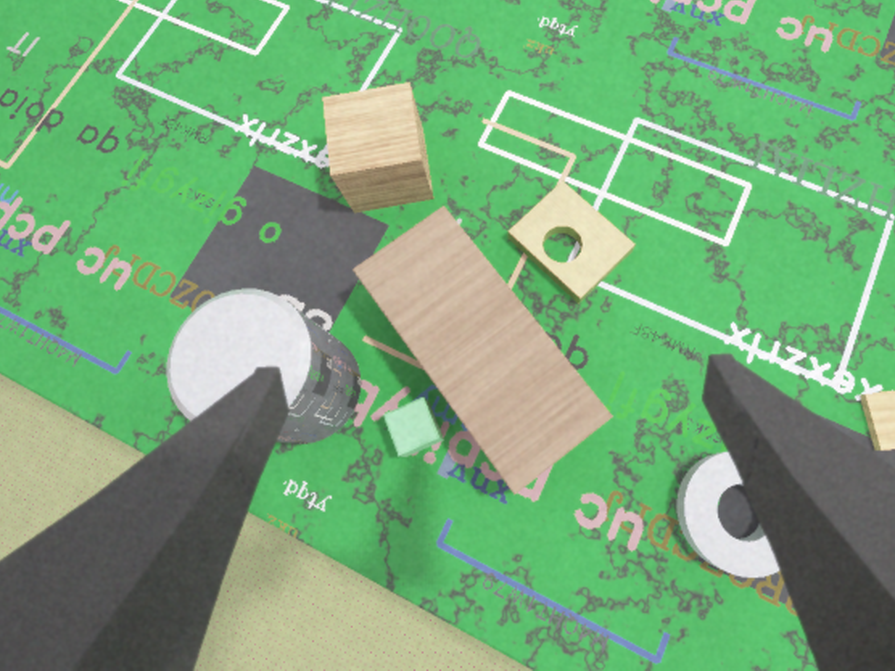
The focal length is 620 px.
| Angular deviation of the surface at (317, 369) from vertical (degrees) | 0 |
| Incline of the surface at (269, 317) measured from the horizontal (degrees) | 0 |
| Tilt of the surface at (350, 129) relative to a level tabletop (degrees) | 0 |
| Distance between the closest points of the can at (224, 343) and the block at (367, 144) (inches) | 4 |
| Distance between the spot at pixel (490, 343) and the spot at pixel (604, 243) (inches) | 5 |
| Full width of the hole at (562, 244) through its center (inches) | 1 |
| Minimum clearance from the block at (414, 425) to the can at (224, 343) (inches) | 1 |
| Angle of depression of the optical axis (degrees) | 76 |
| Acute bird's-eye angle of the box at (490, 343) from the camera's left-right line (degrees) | 54 |
